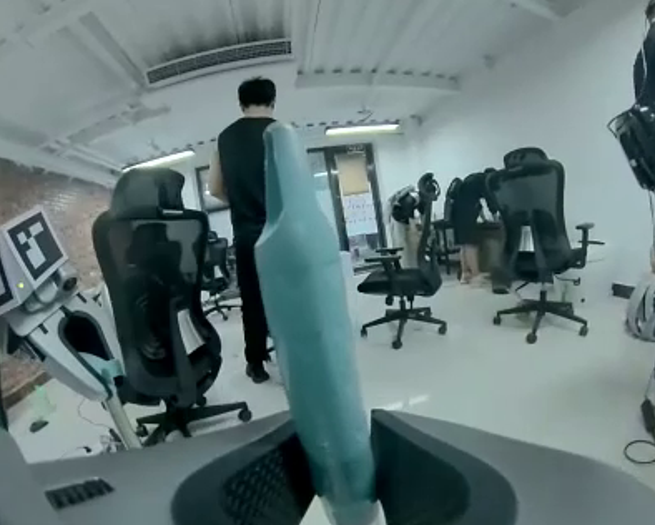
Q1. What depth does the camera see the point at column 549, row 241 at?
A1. It's 1.15 m away.

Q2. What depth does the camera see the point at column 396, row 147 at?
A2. It's 4.18 m away.

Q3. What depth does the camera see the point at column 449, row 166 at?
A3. It's 3.46 m away.

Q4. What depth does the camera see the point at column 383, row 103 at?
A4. It's 3.49 m away.

